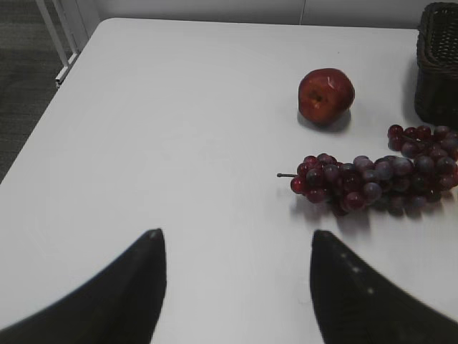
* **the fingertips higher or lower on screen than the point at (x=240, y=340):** higher
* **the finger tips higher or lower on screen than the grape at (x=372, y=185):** lower
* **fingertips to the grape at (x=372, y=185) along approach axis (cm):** 23
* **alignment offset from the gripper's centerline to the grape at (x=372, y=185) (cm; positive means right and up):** (15, -8)
